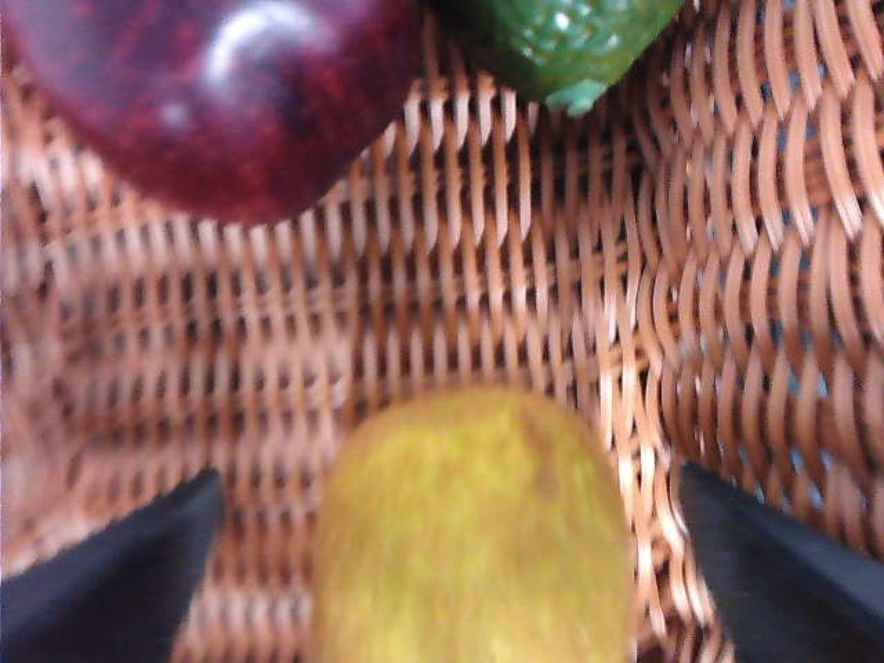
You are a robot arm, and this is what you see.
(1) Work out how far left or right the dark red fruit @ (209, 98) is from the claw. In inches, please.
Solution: left by 1.3 in
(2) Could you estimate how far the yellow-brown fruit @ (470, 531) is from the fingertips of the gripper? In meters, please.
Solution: 0.028 m
